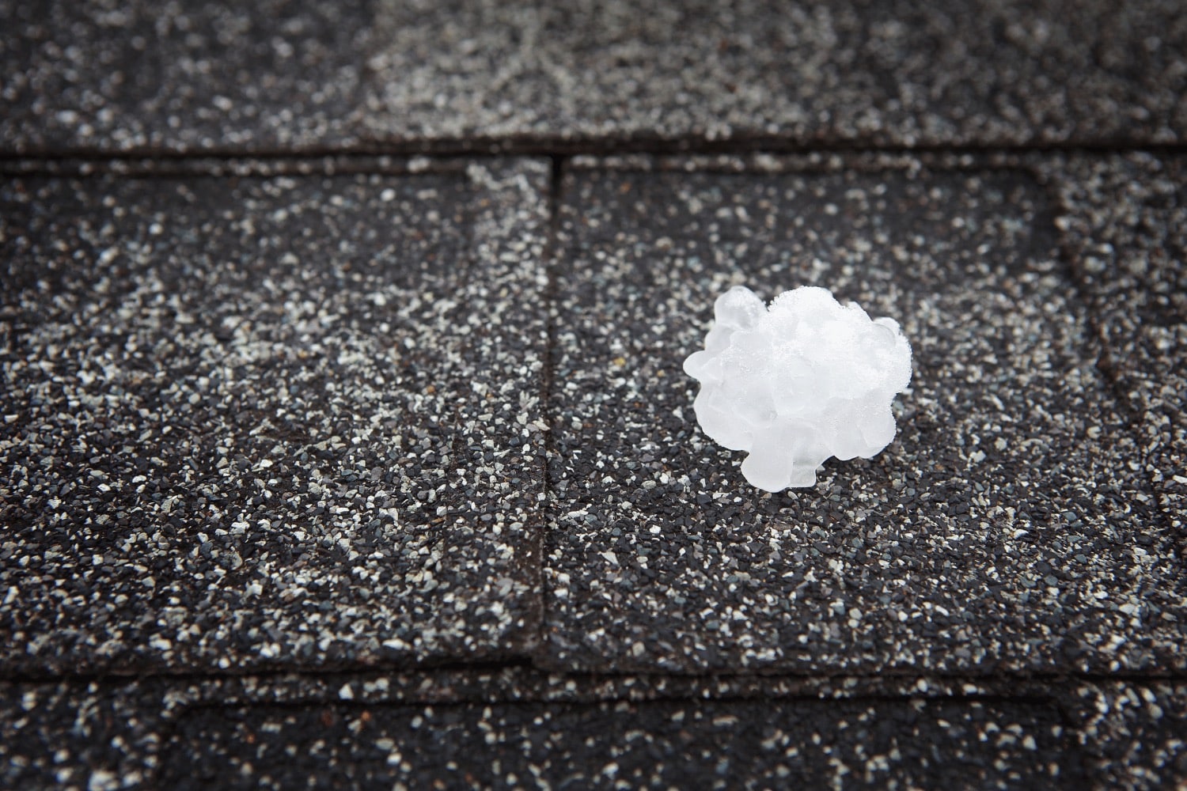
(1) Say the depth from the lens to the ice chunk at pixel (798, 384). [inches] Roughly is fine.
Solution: 10 in.
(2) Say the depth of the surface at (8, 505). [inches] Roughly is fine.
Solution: 11 in.
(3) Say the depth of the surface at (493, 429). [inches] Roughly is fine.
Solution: 11 in.
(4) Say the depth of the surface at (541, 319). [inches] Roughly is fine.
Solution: 12 in.
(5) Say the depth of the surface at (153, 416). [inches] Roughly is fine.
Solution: 11 in.
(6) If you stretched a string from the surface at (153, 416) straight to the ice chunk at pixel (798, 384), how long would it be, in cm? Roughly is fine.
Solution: 14 cm.
